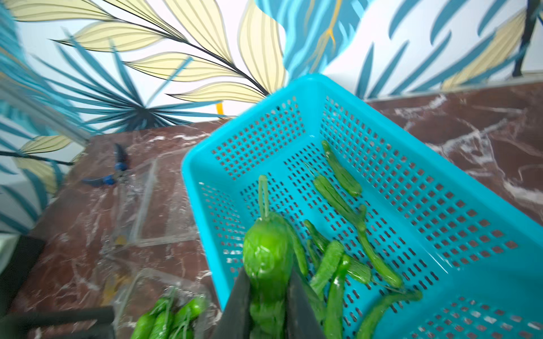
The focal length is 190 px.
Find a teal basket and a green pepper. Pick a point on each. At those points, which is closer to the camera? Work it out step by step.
Teal basket: at (461, 244), depth ≈ 20.3 cm
Green pepper: at (349, 184), depth ≈ 29.7 cm
Comparison: 20.3 < 29.7
Closer: teal basket
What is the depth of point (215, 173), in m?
0.340
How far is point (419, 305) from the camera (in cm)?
22.0
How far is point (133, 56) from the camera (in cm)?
39.5
